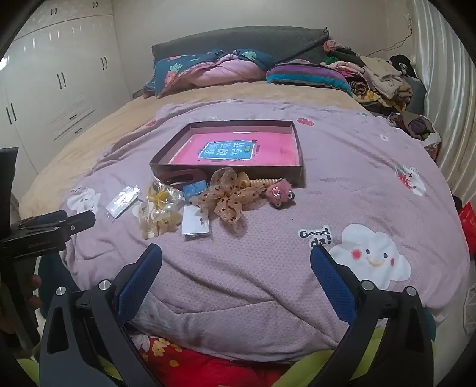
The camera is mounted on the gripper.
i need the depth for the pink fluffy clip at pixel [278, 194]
Its depth is about 27.1cm.
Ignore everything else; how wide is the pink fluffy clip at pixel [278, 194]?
4.1cm
